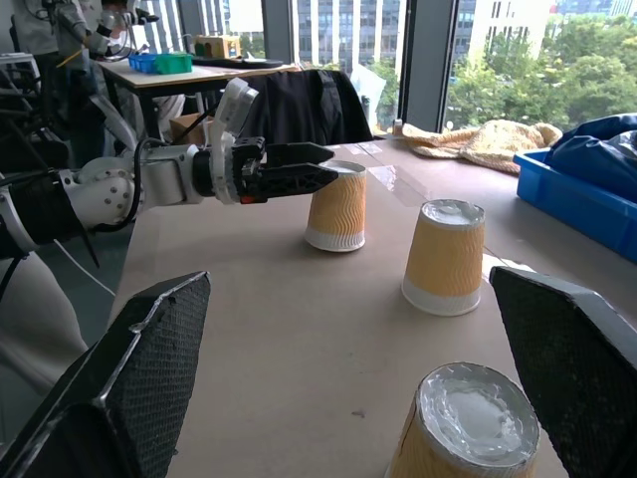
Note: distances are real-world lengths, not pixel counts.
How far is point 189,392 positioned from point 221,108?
1.108ft

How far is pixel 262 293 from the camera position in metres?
0.382

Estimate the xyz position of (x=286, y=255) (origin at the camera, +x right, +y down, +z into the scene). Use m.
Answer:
(-0.027, 0.016, 0.431)

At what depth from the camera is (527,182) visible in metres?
0.527

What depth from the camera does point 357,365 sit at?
11.74 inches

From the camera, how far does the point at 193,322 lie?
90 mm

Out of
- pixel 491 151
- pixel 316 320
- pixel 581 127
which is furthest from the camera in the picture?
pixel 491 151

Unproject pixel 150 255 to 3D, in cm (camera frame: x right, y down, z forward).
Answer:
(-18.2, 1.7, 45.0)

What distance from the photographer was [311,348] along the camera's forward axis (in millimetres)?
318

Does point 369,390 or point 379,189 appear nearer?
point 369,390

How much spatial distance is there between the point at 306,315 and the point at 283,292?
0.130ft

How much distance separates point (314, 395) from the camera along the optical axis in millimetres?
279

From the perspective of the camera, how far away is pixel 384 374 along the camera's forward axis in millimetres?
289

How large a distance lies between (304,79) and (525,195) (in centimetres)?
64.8

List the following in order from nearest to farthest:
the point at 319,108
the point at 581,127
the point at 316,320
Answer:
the point at 316,320, the point at 581,127, the point at 319,108

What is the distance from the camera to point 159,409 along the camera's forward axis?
0.071 m

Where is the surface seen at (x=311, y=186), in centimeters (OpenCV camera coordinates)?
(0.0, -5.2, 38.8)

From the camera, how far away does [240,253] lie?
0.439 metres

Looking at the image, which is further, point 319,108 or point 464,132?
point 319,108

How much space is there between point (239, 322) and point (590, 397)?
0.308 metres

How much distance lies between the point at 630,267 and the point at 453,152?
0.362 meters

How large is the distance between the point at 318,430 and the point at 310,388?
0.109 feet

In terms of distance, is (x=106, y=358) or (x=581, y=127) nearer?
(x=106, y=358)
